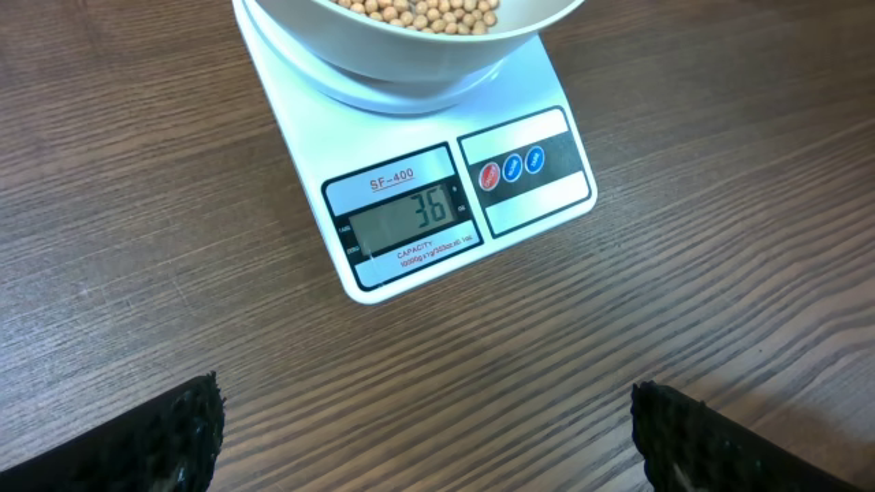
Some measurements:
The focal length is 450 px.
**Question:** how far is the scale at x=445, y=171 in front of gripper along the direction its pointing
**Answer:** approximately 14.7 centimetres

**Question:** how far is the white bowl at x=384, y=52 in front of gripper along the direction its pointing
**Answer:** approximately 9.6 centimetres

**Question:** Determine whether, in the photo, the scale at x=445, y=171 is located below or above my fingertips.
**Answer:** above

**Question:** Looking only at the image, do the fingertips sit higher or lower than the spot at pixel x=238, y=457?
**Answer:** higher

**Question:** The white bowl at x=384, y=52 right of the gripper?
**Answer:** nope

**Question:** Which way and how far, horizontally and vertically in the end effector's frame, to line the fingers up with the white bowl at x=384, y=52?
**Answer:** 1.8 centimetres left, 6.5 centimetres up

